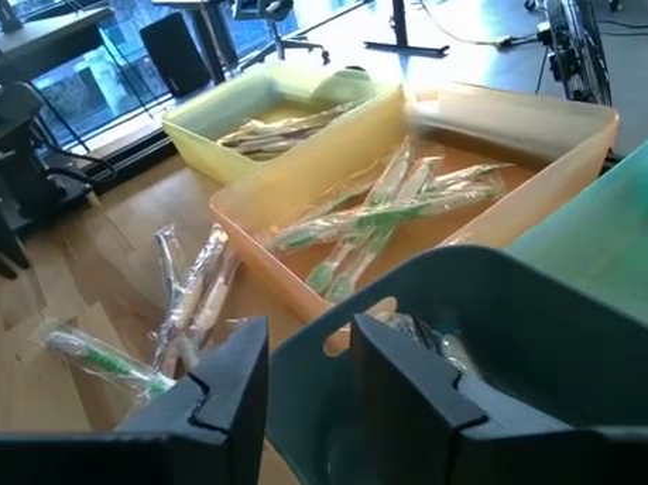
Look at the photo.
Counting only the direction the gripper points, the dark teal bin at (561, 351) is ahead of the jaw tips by 8.7 centimeters.
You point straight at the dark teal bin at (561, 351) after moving 12.4 centimeters right and 6.2 centimeters down.
